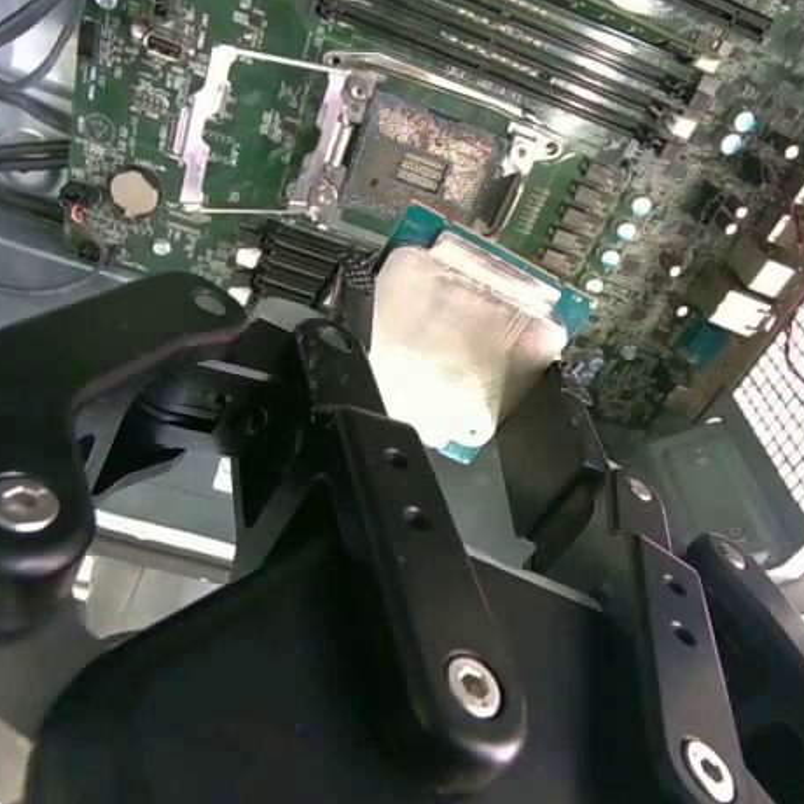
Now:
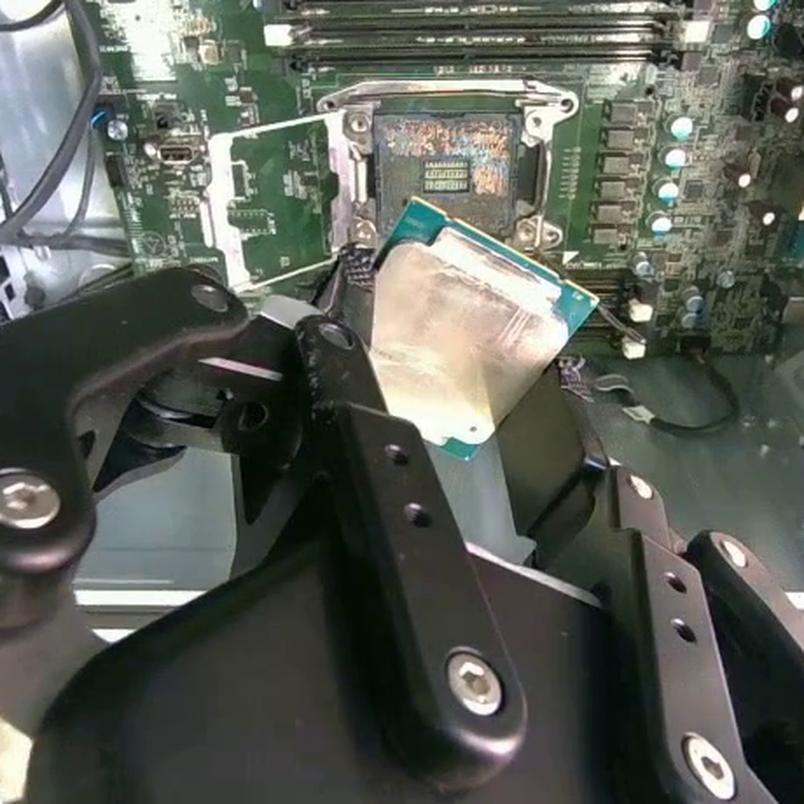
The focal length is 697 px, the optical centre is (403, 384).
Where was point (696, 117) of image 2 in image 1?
[654, 202]
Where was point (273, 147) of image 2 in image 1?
[265, 80]
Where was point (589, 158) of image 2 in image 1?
[554, 203]
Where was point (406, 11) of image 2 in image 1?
[440, 2]
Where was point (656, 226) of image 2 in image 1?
[589, 285]
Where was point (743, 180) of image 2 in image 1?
[674, 271]
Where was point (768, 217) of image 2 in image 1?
[681, 310]
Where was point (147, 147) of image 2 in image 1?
[134, 28]
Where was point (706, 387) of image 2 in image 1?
hidden
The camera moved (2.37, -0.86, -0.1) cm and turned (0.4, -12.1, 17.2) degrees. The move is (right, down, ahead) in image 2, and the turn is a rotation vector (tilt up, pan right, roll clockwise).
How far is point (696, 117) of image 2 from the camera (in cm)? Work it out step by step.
Match in image 1: (654, 202)
Lens distortion: small
With the camera's turn undone = (654, 202) rotated by (-0.4, 12.1, -17.2) degrees = (759, 94)
Shift in x = 759 - 696 = 63 px
Pixels from centre = 759 - 403 = 356 px
Depth = (focal length * move right - pixels from centre * move ahead) / shift = (697 * 2.37 - 356 * (-0.1)) / 63 = (1651.89 - (-35.6)) / 63 = 1687.49 / 63 = 26.8 cm
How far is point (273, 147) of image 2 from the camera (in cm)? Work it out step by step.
Match in image 1: (265, 80)
Lens distortion: small
With the camera's turn undone = (265, 80) rotated by (-0.4, 12.1, -17.2) degrees = (332, 126)
Shift in x = 332 - 273 = 59 px
Pixels from centre = 332 - 403 = -71 px
Depth = (focal length * move right - pixels from centre * move ahead) / shift = (697 * 2.37 - (-71) * (-0.1)) / 59 = (1651.89 - 7.1) / 59 = 1644.79 / 59 = 27.9 cm
